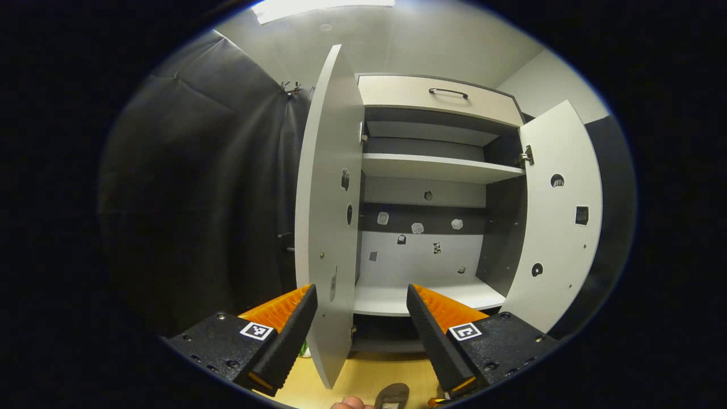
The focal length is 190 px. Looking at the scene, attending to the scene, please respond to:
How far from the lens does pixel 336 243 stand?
256 millimetres

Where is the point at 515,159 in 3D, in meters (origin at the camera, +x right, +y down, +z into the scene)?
(0.455, -0.163, 0.387)

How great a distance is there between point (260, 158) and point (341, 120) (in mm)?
537

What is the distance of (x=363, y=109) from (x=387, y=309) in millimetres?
606

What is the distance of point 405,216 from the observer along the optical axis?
1.937 ft

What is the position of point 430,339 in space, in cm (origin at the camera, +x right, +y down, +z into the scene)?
(3.7, 8.3, 7.0)

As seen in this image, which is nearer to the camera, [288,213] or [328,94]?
[328,94]

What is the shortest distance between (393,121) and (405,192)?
26.2 cm

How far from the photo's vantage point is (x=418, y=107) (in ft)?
1.294

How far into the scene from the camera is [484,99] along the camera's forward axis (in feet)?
1.186

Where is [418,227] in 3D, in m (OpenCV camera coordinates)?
(0.182, 0.076, 0.588)

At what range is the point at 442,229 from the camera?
57.7 cm

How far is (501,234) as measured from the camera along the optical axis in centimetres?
46.8

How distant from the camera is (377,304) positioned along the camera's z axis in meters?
0.457

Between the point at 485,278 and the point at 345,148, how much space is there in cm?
66.5

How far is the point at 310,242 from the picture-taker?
16.4cm

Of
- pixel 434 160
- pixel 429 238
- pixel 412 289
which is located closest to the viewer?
pixel 412 289

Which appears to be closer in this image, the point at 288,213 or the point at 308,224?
the point at 308,224

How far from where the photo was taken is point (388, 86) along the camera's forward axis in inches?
15.77

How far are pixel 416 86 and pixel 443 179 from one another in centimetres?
34.6

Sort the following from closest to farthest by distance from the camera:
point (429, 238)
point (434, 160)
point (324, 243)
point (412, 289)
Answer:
point (412, 289) < point (324, 243) < point (434, 160) < point (429, 238)

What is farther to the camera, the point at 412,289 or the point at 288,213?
the point at 288,213

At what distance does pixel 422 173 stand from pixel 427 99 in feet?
0.805
